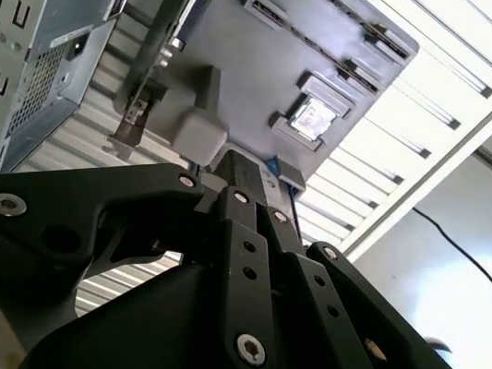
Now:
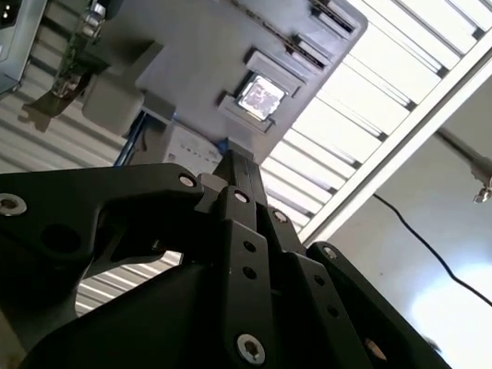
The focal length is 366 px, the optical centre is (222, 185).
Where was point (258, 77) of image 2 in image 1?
[312, 100]
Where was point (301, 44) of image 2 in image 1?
[357, 70]
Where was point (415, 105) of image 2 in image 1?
[458, 123]
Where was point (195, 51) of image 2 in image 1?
[251, 75]
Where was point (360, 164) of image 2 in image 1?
[402, 180]
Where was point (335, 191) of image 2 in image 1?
[376, 205]
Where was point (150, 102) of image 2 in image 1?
hidden
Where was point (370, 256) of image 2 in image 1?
[382, 259]
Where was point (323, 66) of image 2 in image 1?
[376, 90]
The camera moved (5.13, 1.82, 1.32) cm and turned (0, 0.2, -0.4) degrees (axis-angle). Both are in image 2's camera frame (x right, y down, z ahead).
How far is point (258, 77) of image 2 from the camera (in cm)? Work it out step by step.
Same point in image 1: (312, 100)
Lens distortion: small
Without the rotation = (312, 100) rotated by (0, -0.2, 0.4) degrees = (311, 101)
Disparity in x = 311 − 258 = 53 px
Pixels from centre = 311 − 222 = 89 px
Depth = (focal length × move right − pixels from centre × move ahead) ÷ disparity = (366 × 5.13 − 89 × 1.32) ÷ 53 = (1877.58 − 117.48) ÷ 53 = 1760.1 ÷ 53 = 33.2 cm
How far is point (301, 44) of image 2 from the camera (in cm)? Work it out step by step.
Same point in image 1: (357, 70)
Lens distortion: small
Without the rotation = (357, 70) rotated by (0, -0.2, 0.4) degrees = (356, 71)
Disparity in x = 356 − 301 = 55 px
Pixels from centre = 356 − 222 = 134 px
Depth = (focal length × move right − pixels from centre × move ahead) ÷ disparity = (366 × 5.13 − 134 × 1.32) ÷ 55 = (1877.58 − 176.88) ÷ 55 = 1700.7 ÷ 55 = 30.9 cm
